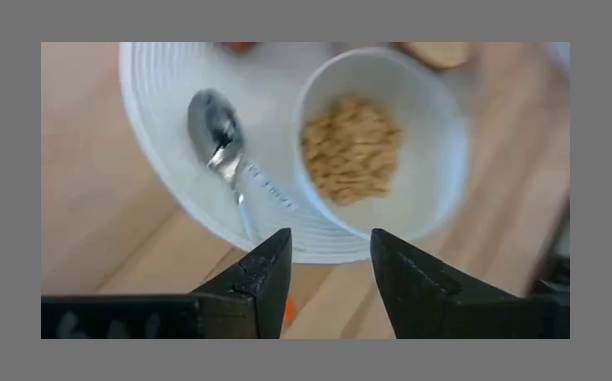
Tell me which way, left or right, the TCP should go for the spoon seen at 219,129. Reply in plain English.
Measured against the claw, the spoon seen at 219,129 lies left.
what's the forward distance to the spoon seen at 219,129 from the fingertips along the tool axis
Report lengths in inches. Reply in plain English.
The spoon seen at 219,129 lies ahead of the gripper tips, along the gripper axis, by 4.8 inches.
